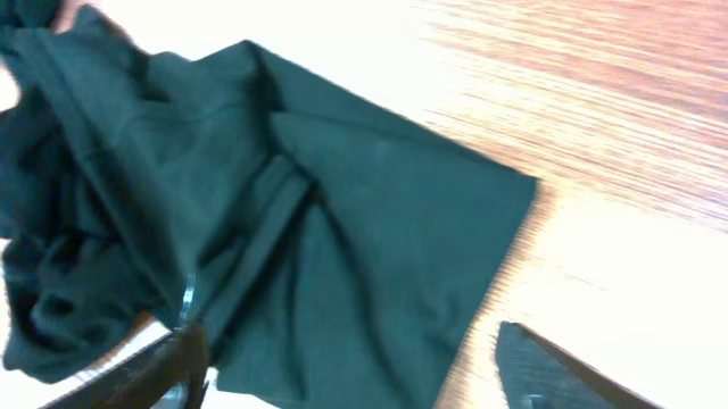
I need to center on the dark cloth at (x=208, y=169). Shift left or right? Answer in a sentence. The side of the gripper that the dark cloth at (x=208, y=169) is on is the left.
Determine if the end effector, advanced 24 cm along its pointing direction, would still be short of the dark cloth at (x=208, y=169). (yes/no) No.
